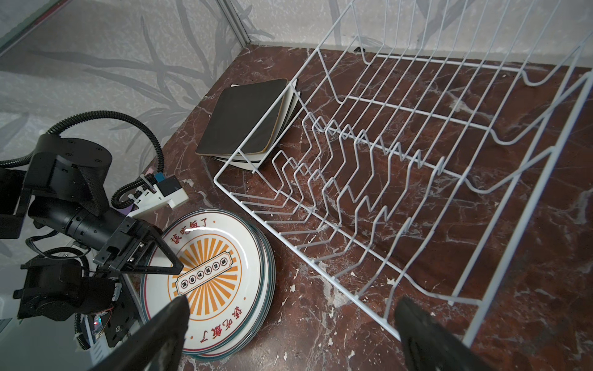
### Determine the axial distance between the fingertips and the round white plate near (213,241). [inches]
about 9.1 inches

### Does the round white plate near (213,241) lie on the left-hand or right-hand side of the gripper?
left

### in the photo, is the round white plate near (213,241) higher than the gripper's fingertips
yes

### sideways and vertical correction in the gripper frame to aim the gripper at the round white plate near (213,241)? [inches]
left 5.1 inches, down 6.3 inches

